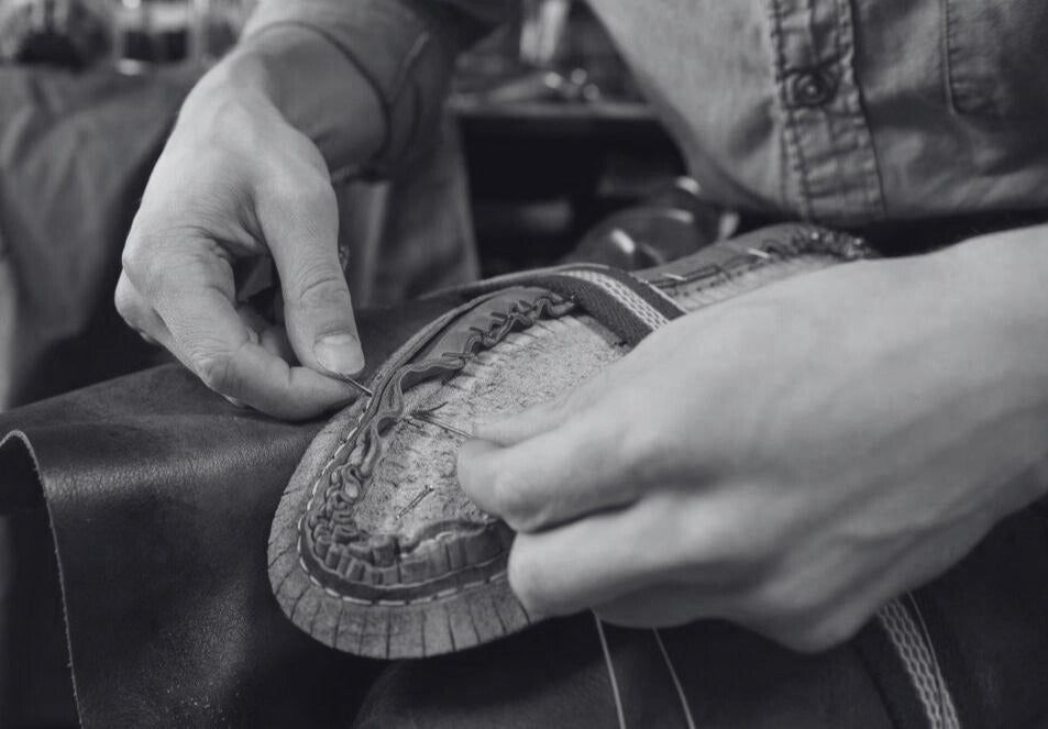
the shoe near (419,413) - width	4.4 in.
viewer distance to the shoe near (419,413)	23.0 in.
